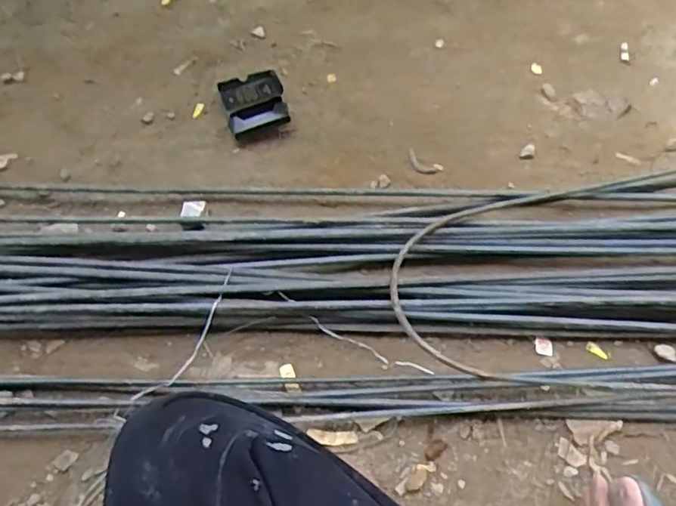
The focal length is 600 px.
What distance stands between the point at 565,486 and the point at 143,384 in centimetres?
48.6

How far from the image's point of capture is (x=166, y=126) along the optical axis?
2.976 ft

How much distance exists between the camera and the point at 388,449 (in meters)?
0.661

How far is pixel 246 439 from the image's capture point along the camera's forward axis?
456 mm

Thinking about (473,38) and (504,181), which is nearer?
(504,181)

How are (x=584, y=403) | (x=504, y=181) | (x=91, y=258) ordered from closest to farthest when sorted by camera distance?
(x=584, y=403) < (x=91, y=258) < (x=504, y=181)

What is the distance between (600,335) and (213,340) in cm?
46.1

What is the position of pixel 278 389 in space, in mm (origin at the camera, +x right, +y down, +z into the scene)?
(-69, 159, 696)

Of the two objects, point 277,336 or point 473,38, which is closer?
point 277,336

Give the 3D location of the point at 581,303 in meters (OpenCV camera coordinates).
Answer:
(0.294, 0.061, 0.719)

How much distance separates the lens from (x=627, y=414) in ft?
2.148

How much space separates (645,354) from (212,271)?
0.536 m

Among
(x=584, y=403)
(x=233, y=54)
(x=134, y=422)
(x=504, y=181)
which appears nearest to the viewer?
(x=134, y=422)

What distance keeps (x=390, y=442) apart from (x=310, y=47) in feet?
2.095

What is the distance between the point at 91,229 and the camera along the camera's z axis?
0.822 meters

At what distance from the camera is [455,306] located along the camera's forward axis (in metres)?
0.717

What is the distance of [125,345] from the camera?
2.411ft

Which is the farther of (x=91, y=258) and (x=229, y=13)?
(x=229, y=13)

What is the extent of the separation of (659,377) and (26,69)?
1002 millimetres

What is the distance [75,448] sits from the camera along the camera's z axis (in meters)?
0.669

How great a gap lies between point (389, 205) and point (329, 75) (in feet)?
0.831

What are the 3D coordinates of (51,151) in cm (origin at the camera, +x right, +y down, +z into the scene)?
(-41.8, -14.9, 87.2)

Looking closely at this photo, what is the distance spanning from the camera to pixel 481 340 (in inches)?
28.42
